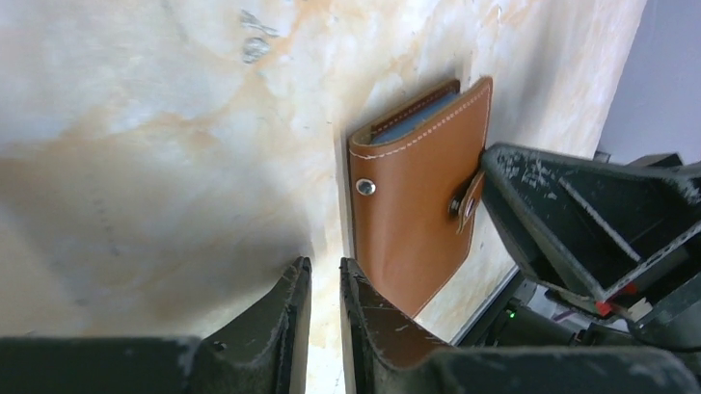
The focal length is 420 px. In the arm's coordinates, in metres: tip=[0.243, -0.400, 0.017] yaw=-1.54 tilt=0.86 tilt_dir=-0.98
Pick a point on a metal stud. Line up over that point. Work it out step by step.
Metal stud: pixel (365, 187)
Where the gripper would land: (307, 258)
Error right in the image ≈ 0.018 m
Error up in the image ≈ 0.027 m
Image right, in the arm's axes = (cos(yaw), sin(yaw)) = (cos(-1.54), sin(-1.54)) = (0.031, -1.000)
Image up, in the arm's axes = (-sin(yaw), cos(yaw)) = (1.000, 0.031)
Move = error right · image right + error up · image up = 0.018 · (0.031, -1.000) + 0.027 · (1.000, 0.031) = (0.028, -0.017) m
Target = tip + move = (0.243, -0.400) + (0.028, -0.017) = (0.271, -0.417) m
Distance to move = √(0.028² + (-0.017)²) = 0.033 m
Lined up to begin with (within 0.02 m)? 0.033 ≥ 0.02, so no
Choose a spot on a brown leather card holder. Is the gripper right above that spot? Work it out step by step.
Brown leather card holder: pixel (417, 179)
Where the gripper would land: (307, 258)
Error right in the image ≈ 0.040 m
Error up in the image ≈ 0.026 m
Image right, in the arm's axes = (cos(yaw), sin(yaw)) = (cos(-1.54), sin(-1.54)) = (0.031, -1.000)
Image up, in the arm's axes = (-sin(yaw), cos(yaw)) = (1.000, 0.031)
Move = error right · image right + error up · image up = 0.040 · (0.031, -1.000) + 0.026 · (1.000, 0.031) = (0.027, -0.039) m
Target = tip + move = (0.243, -0.400) + (0.027, -0.039) = (0.270, -0.439) m
Distance to move = √(0.027² + (-0.039)²) = 0.047 m
Lined up (within 0.02 m)? 0.047 ≥ 0.02, so no
